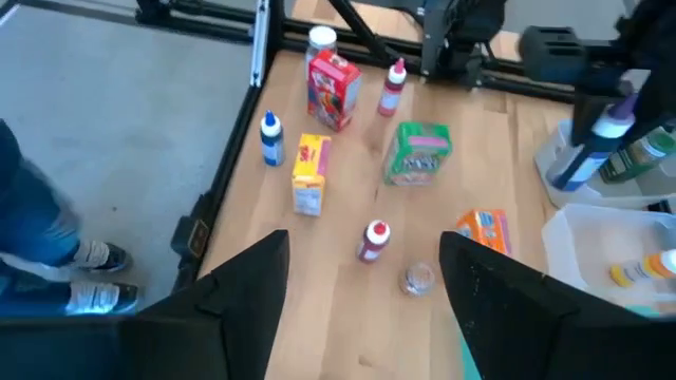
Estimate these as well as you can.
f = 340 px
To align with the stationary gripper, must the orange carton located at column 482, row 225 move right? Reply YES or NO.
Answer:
NO
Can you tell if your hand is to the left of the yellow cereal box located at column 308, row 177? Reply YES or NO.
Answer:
NO
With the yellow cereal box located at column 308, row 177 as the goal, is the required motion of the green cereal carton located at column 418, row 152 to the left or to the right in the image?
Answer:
left
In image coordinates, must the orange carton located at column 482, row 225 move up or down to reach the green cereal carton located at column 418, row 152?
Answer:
up
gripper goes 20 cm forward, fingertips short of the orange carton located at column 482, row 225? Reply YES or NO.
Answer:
YES
